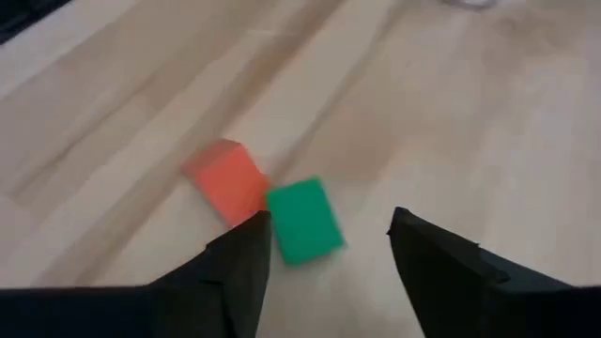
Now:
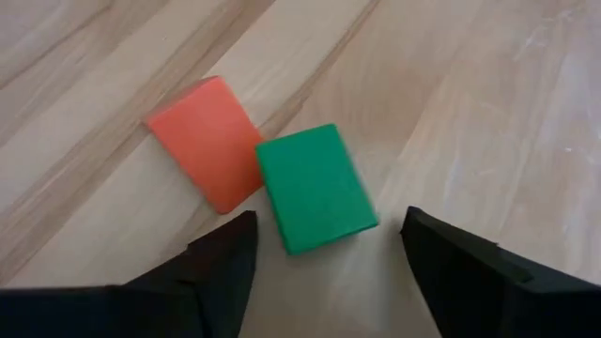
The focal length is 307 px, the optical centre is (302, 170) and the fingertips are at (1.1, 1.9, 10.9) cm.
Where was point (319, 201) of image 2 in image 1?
[307, 232]
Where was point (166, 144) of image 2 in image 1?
[200, 187]
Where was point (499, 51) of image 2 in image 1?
[449, 114]
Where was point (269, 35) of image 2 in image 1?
[274, 104]
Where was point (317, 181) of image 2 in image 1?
[306, 219]
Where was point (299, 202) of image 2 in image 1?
[293, 232]
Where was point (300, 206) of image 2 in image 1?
[294, 235]
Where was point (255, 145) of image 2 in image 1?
[265, 194]
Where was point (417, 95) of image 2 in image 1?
[384, 150]
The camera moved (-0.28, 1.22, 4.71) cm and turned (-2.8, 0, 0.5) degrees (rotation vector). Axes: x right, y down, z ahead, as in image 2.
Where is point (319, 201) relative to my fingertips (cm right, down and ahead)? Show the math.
In image 1: (307, 232)
Lens distortion: small, but the shift is too small to rely on once the turn is undone
Depth ≈ 9.5 cm
Right of the camera = (x − centre x) × depth / focal length = (319 − 302) × 9.5 / 307 = 0.5 cm
Down from the camera = (y − centre y) × depth / focal length = (201 − 170) × 9.5 / 307 = 1.0 cm
Offset = (right, down, depth) − fingertips = (0.5, 1.0, 9.5) − (1.1, 1.9, 10.9) = (-0.6, -0.9, -1.4) cm
Would closing now pinch that exact spot? maybe
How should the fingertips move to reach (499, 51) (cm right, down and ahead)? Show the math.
In image 1: (449, 114)
Lens distortion: small
Without the rotation = (449, 114) rotated by (2.8, 0, -0.5) degrees = (450, 97)
Shift in x = 450 − 499 = -49 px
Pixels from centre = 450 − 302 = 148 px
Depth = (focal length × move right − pixels from centre × move ahead) / shift = (307 × (-0.28) − 148 × 4.71) / (-49) = (-85.96 − 697.08) / (-49) = -783.04 / (-49) = 16.0 cm
Right of the camera ≈ 10.4 cm
Down from the camera ≈ -6.3 cm
Offset = (right, down, depth) − fingertips = (10.4, -6.3, 16.0) − (1.1, 1.9, 10.9) = (9.3, -8.2, 5.1) cm
Would closing now pinch that exact spot? no
